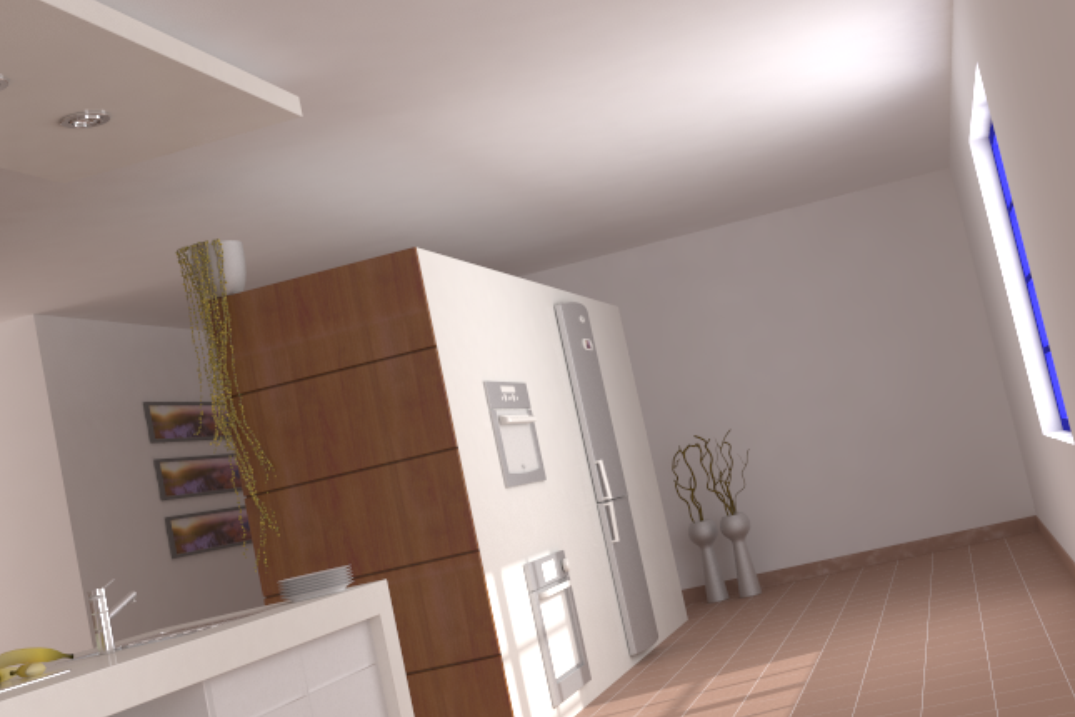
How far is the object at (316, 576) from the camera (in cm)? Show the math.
Edges: (280, 585), (351, 569)
Actual size ≈ 23.1 cm
Size in pixels = √((351 - 280)² + (585 - 569)²) = 73 px
Focal length ≈ 1480 px
Depth = focal length × actual size / size in pixels = 1480 × 23.1 / 73 = 468.3 cm
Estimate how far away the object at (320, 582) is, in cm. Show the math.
Edges: (279, 591), (352, 575)
Actual size ≈ 23.5 cm
Size in pixels = √((352 - 279)² + (591 - 575)²) = 75 px
Depth = focal length × actual size / size in pixels = 1480 × 23.5 / 75 = 463.7 cm
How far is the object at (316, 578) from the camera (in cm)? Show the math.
Edges: (279, 586), (352, 574)
Actual size ≈ 23.3 cm
Size in pixels = √((352 - 279)² + (586 - 574)²) = 74 px
Depth = focal length × actual size / size in pixels = 1480 × 23.3 / 74 = 466.0 cm
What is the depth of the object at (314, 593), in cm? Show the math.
Edges: (281, 597), (346, 589)
Actual size ≈ 20.8 cm
Size in pixels = √((346 - 281)² + (597 - 589)²) = 65 px
Depth = focal length × actual size / size in pixels = 1480 × 20.8 / 65 = 473.6 cm
